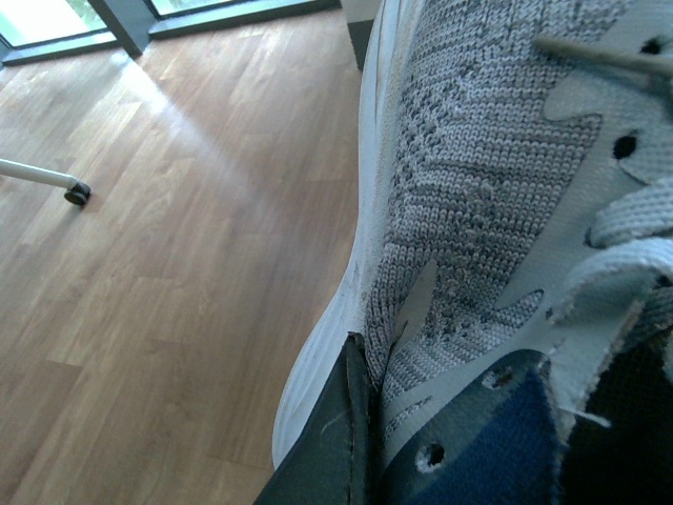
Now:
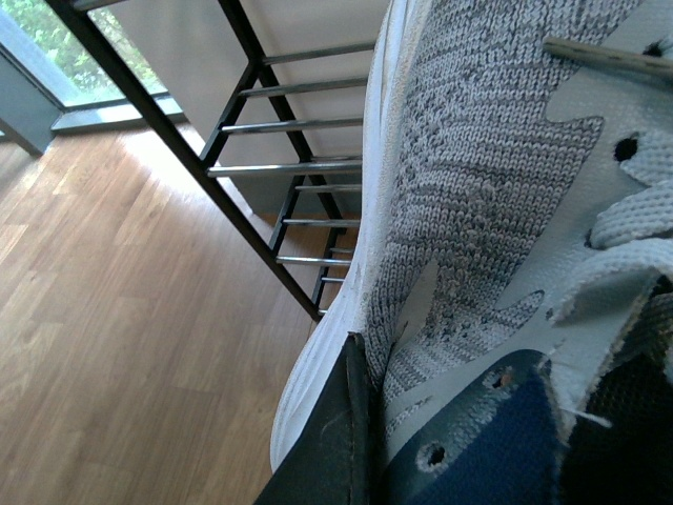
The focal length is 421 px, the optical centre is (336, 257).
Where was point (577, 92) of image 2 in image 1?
moved
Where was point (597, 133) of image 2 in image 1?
moved
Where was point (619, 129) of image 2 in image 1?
moved
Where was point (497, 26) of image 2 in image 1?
moved
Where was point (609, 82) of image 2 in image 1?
moved
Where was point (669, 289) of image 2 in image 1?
on the gripper
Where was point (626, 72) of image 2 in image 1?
on the gripper
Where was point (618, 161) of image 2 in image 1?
on the gripper
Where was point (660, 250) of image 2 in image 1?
on the gripper
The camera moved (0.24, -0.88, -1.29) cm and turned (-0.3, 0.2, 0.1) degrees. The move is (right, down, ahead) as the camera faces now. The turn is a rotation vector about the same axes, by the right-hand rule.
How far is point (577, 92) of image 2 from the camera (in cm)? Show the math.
Same point in image 1: it moved, so can't triangulate
Depth by eye ≈ 7.2 cm
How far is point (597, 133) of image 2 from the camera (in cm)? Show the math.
Same point in image 1: it moved, so can't triangulate
Depth by eye ≈ 7.1 cm
